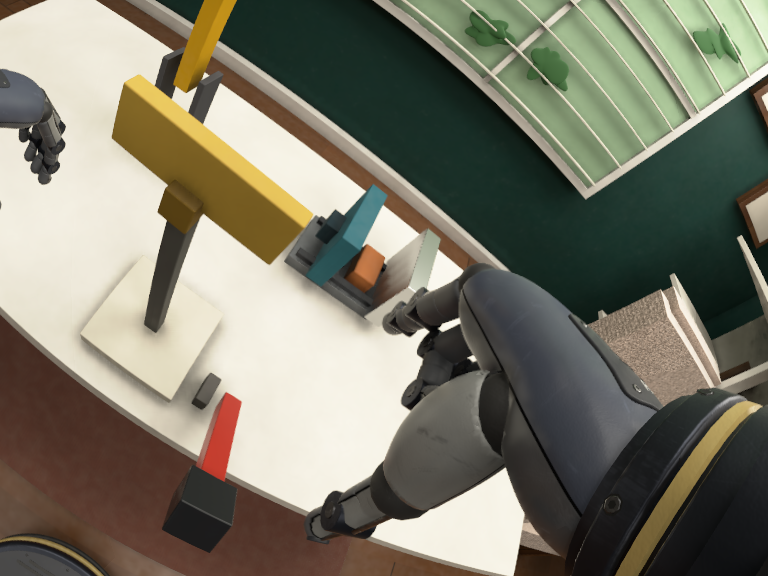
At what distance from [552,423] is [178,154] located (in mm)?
323

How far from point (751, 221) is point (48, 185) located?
3229mm

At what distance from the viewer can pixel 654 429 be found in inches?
2.33

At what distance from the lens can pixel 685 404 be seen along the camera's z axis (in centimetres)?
5.7

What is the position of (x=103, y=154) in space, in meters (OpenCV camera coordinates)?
(-0.571, -0.272, 0.638)

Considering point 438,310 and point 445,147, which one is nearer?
point 438,310

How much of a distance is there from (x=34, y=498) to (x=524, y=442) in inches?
57.98

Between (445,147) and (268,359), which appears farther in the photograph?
(445,147)

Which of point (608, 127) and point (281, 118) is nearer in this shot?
point (608, 127)

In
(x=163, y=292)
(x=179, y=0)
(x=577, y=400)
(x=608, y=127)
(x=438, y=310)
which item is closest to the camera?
(x=577, y=400)

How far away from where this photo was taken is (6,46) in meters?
0.533

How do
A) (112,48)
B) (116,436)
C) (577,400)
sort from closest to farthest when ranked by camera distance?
(577,400) < (112,48) < (116,436)

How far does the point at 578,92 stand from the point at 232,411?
2035 millimetres

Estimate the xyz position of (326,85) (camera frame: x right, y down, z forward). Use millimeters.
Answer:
(-346, -1217, 2164)

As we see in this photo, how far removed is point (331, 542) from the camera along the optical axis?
130.6cm

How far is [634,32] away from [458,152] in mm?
1243

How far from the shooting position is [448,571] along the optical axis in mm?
1528

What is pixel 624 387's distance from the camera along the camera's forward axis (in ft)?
0.250

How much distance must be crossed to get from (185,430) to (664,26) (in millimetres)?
2315

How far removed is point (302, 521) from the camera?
50.71 inches

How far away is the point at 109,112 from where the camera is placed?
0.677 m

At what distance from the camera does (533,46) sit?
62.66 inches

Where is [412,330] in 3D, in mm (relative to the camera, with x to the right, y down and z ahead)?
(14, 21, 197)
